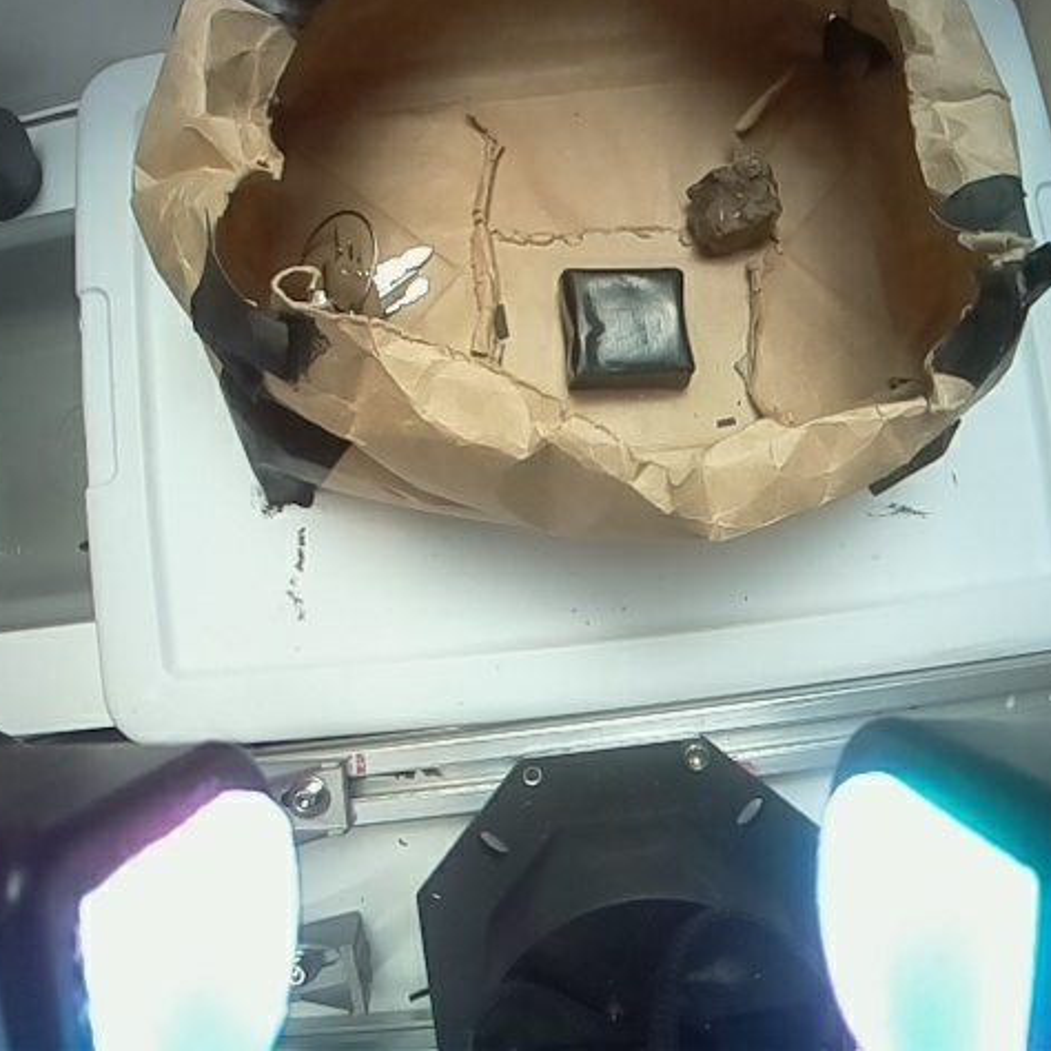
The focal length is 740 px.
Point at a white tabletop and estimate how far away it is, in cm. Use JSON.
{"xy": [593, 597], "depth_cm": 28.8}
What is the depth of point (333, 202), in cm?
30.1
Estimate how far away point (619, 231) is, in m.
0.299
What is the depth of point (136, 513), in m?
0.294
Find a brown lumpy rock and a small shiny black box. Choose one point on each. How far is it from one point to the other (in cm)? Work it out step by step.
Brown lumpy rock: at (737, 205), depth ≈ 27.2 cm
Small shiny black box: at (626, 329), depth ≈ 28.0 cm
Difference in the image plane ≈ 6.2 cm
Depth difference = 28.0 - 27.2 = 0.8 cm
Total distance = √(difference in the image plane² + depth difference²) = √(6.2² + 0.8²) = 6.3 cm
